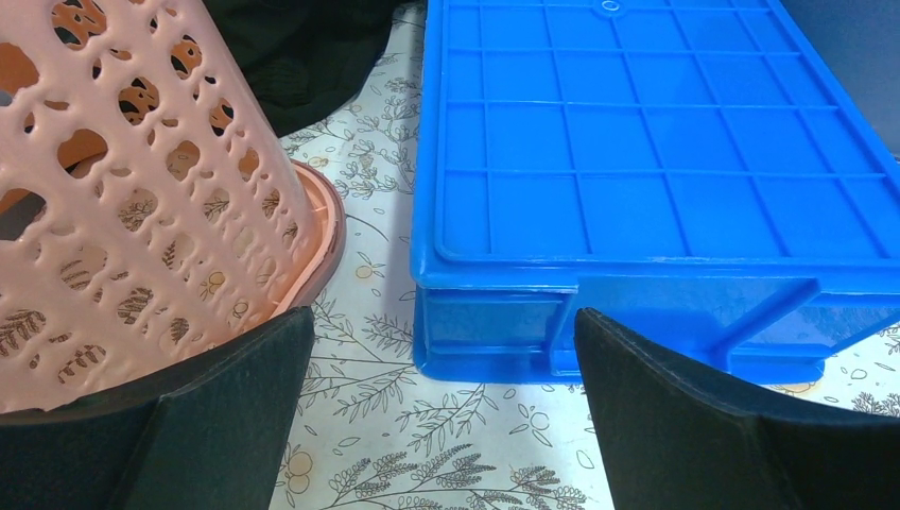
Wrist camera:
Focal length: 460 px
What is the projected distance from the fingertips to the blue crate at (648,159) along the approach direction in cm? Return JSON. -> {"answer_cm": 6.6}
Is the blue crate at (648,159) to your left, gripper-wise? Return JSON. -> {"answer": false}
